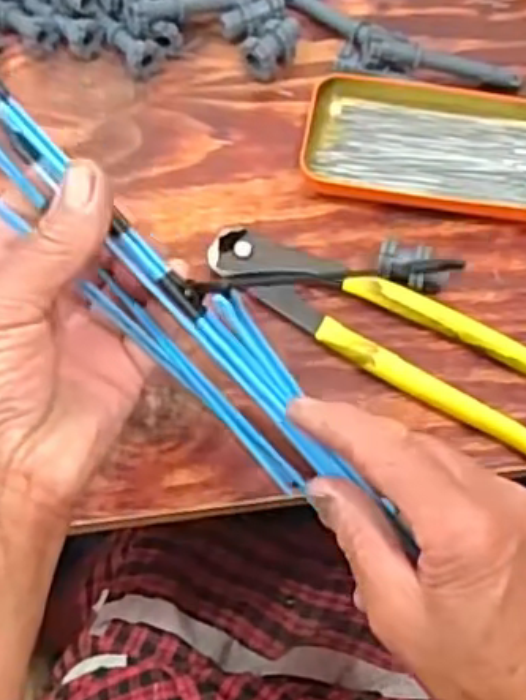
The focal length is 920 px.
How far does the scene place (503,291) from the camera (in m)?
0.496

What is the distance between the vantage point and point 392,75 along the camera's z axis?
22.30 inches

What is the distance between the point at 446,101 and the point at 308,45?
94mm

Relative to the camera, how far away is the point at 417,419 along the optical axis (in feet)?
1.522

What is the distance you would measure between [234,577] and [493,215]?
323 millimetres

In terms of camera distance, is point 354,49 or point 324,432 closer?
point 324,432

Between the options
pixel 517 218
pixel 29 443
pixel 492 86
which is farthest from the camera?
pixel 492 86

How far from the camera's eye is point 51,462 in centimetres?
33.2

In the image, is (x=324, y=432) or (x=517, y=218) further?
(x=517, y=218)

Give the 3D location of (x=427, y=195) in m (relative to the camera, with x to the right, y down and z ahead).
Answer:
(0.094, -0.086, 0.527)

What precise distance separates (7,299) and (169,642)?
37.6 cm

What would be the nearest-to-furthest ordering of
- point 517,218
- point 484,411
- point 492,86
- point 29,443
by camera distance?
point 29,443, point 484,411, point 517,218, point 492,86

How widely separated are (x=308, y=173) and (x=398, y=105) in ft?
0.260

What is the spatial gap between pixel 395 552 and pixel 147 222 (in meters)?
0.262

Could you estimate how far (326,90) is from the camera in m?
0.545

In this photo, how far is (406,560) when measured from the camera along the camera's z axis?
0.335 metres

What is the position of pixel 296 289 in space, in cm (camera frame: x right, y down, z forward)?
(1.9, -3.0, 49.2)

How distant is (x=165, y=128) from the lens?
561 mm

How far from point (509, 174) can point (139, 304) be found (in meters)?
0.250

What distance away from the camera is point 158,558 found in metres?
0.668

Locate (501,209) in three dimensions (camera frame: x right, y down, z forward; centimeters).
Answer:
(13.4, -7.7, 51.6)

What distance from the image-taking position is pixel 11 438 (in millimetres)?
324
